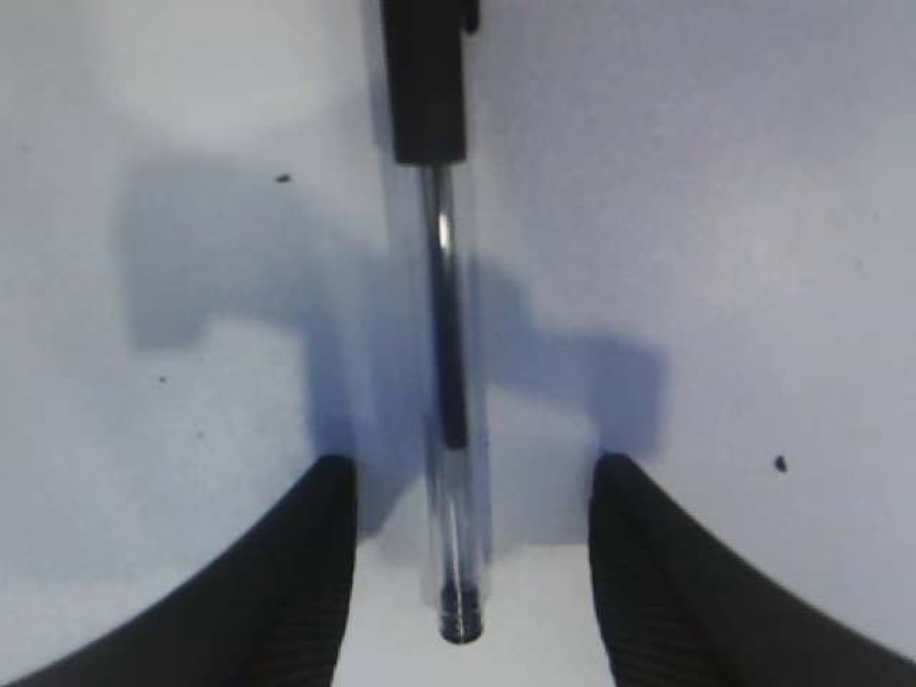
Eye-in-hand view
**Relative to my fingertips, how far to the side is the pen at pixel [424, 29]?**
Left by 0.7 cm.

